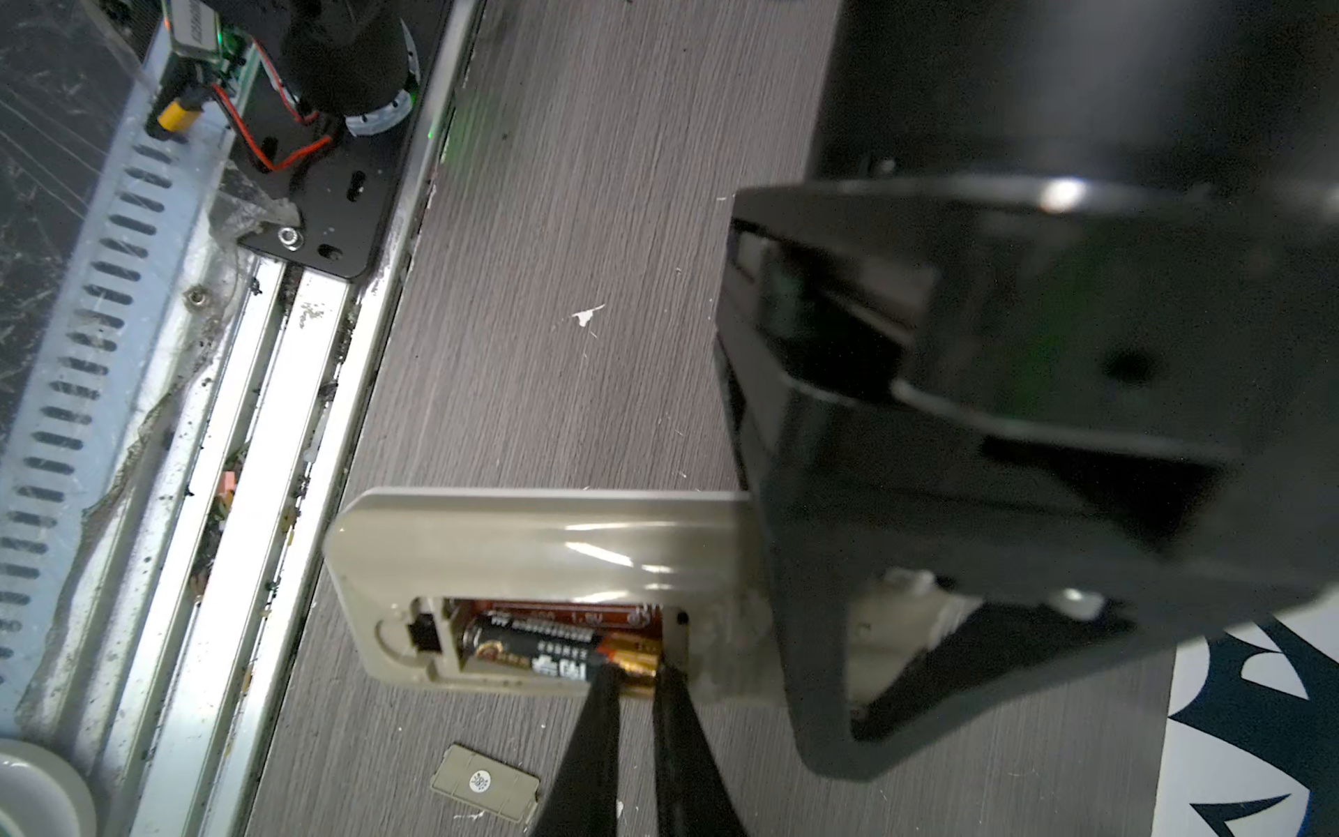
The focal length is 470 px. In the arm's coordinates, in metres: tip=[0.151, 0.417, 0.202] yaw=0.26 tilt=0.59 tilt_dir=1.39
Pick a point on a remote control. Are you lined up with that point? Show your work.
Remote control: at (542, 536)
Going straight down, the gripper lands at: (543, 536)
Offset right in the image ≈ -0.018 m
Offset up in the image ≈ 0.030 m
Image right, in the arm's axes = (cos(yaw), sin(yaw)) = (cos(0.26), sin(0.26)) = (0.966, 0.257)
Image up, in the arm's axes = (-sin(yaw), cos(yaw)) = (-0.257, 0.966)
Move = offset right * image right + offset up * image up = -0.018 * (0.966, 0.257) + 0.030 * (-0.257, 0.966) = (-0.025, 0.024) m
Goal = tip + move = (0.151, 0.417) + (-0.025, 0.024) = (0.126, 0.441) m
Distance to move = sqrt((-0.025)^2 + 0.024^2) = 0.035 m
Lined up (within 0.02 m)? 0.035 >= 0.02, so no
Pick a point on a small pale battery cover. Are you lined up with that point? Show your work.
Small pale battery cover: at (487, 783)
Going straight down, the gripper lands at: (543, 536)
Offset right in the image ≈ -0.030 m
Offset up in the image ≈ -0.128 m
Image right, in the arm's axes = (cos(yaw), sin(yaw)) = (cos(0.26), sin(0.26)) = (0.966, 0.257)
Image up, in the arm's axes = (-sin(yaw), cos(yaw)) = (-0.257, 0.966)
Move = offset right * image right + offset up * image up = -0.030 * (0.966, 0.257) + (-0.128) * (-0.257, 0.966) = (0.004, -0.131) m
Goal = tip + move = (0.151, 0.417) + (0.004, -0.131) = (0.155, 0.286) m
Distance to move = sqrt(0.004^2 + (-0.131)^2) = 0.131 m
Lined up (within 0.02 m)? 0.131 >= 0.02, so no
